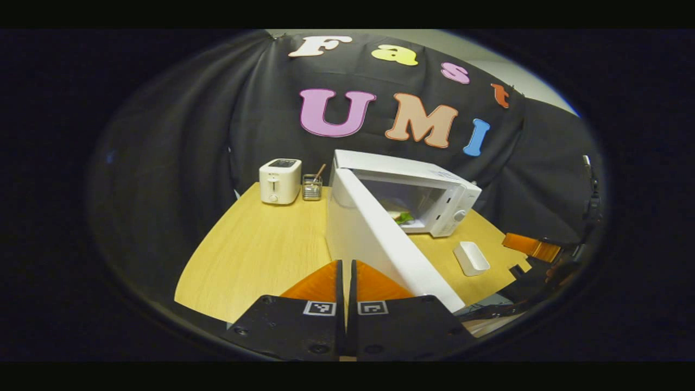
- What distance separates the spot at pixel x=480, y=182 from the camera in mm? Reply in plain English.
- The scene depth at the spot at pixel x=480, y=182 is 846 mm.
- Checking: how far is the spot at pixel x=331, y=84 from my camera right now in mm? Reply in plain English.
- The spot at pixel x=331, y=84 has a depth from the camera of 571 mm.
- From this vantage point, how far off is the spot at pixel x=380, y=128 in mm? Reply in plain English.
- Looking through the camera, the spot at pixel x=380, y=128 is about 674 mm away.
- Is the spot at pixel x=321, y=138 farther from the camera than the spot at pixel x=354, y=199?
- yes
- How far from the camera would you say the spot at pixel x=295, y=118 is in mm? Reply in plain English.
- The spot at pixel x=295, y=118 has a depth from the camera of 626 mm.
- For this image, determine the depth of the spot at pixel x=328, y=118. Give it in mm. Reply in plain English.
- The camera sees the spot at pixel x=328, y=118 at a depth of 640 mm.
